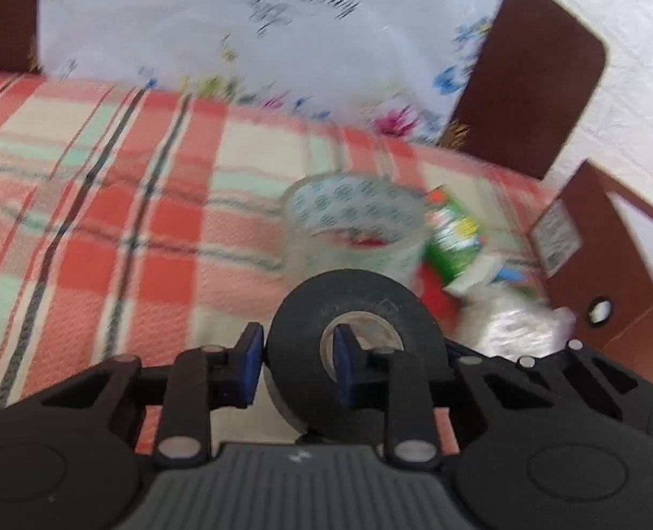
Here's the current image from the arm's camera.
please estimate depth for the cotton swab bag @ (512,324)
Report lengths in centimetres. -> From the lens, the cotton swab bag @ (512,324) is about 22.9 cm away.
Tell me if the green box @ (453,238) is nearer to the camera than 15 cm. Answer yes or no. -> No.
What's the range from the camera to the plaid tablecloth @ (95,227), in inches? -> Relative to the camera, the plaid tablecloth @ (95,227) sits at a depth of 8.3 in.
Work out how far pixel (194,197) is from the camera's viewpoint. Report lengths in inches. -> The z-distance from the camera to pixel (194,197) is 10.2 in.
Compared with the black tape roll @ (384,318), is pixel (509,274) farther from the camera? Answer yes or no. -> Yes.
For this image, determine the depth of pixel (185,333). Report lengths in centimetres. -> The z-distance from the camera to pixel (185,333) is 19.5 cm.
